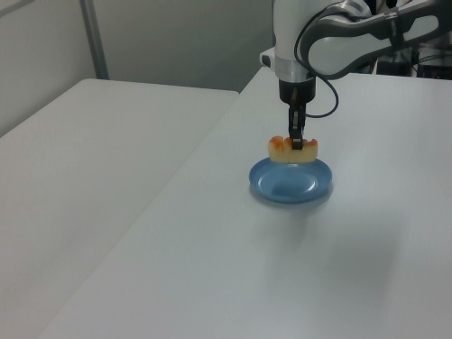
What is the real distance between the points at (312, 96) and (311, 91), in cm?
1.2
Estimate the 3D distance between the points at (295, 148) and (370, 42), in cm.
35.7
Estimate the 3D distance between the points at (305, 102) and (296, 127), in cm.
5.3
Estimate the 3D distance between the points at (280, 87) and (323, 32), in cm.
21.8
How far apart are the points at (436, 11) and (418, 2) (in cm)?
3.3
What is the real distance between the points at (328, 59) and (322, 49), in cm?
2.1
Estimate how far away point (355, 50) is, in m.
0.906
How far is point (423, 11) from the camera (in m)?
0.849
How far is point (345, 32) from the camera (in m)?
0.897
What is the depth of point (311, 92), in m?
1.107
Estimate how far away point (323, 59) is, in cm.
92.2
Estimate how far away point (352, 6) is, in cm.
96.5
